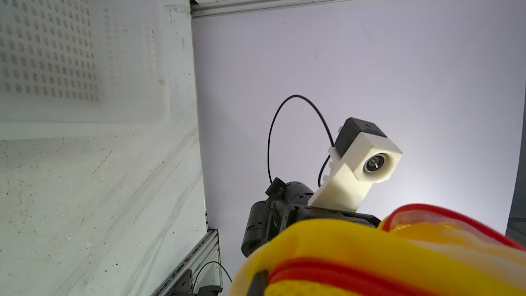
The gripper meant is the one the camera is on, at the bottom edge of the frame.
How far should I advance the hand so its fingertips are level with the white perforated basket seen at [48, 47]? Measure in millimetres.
279 millimetres.

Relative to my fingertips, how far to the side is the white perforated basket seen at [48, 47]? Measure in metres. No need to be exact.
Left by 0.32 metres.

